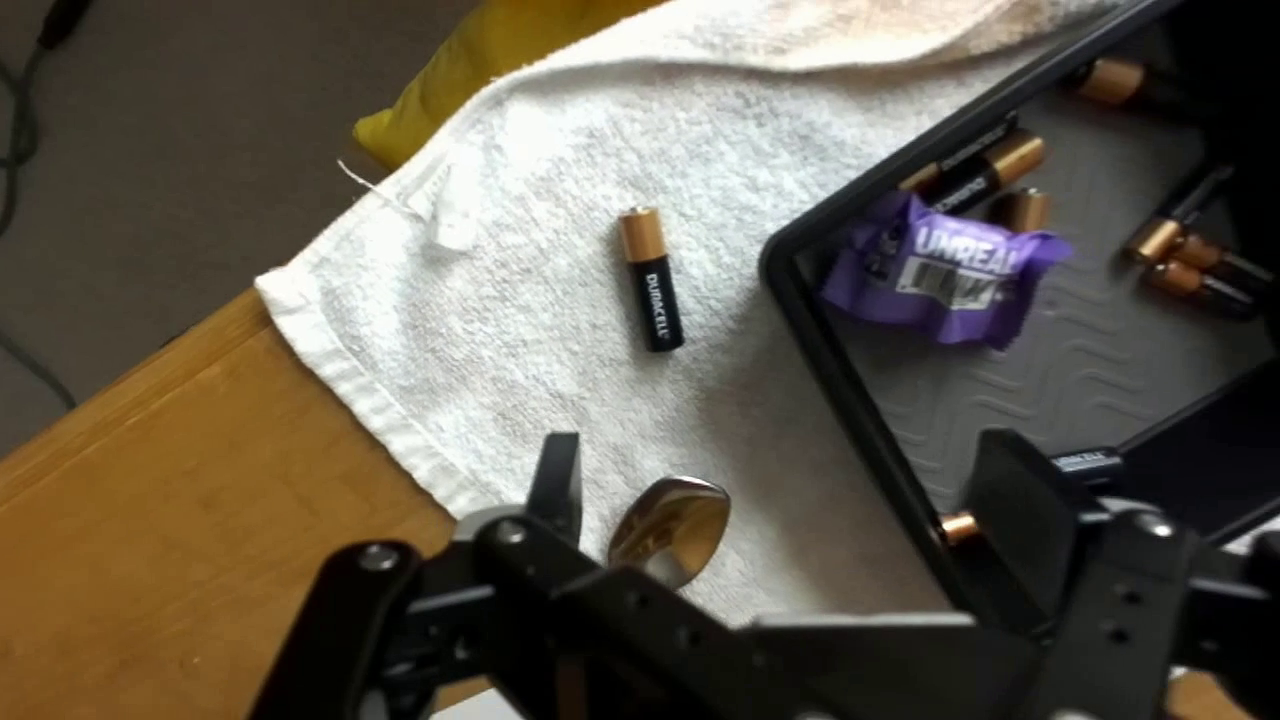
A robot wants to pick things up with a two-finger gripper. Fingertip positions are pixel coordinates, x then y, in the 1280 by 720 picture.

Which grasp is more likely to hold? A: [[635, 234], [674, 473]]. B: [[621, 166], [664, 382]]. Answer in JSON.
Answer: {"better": "B", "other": "finger_hits_object"}

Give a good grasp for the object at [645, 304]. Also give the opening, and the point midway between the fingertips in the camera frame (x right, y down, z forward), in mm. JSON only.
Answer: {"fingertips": [[628, 176], [663, 372]], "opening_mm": 69, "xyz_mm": [1, -29, 249]}

